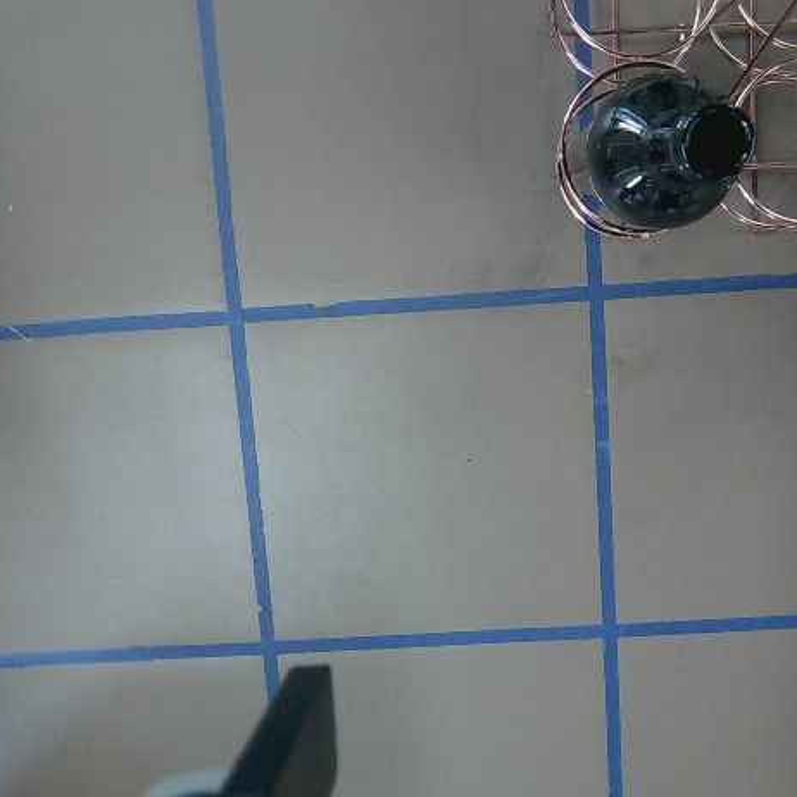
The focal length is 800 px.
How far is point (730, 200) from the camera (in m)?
0.53
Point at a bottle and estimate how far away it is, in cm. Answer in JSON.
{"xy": [678, 133], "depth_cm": 28.2}
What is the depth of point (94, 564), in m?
0.57
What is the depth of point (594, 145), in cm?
37.6
